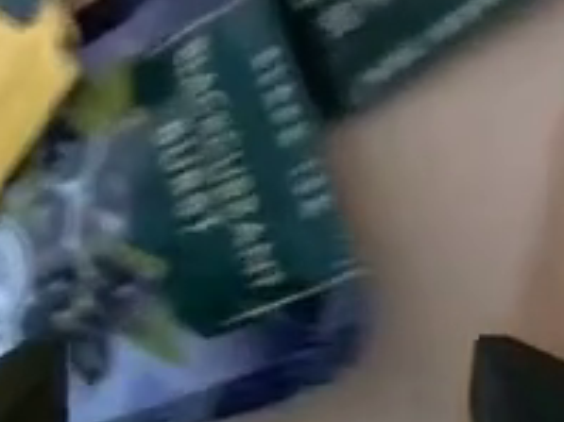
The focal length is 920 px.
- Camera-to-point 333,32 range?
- 4.9 inches
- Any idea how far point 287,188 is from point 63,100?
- 1.5 inches
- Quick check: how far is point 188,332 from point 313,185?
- 1.0 inches
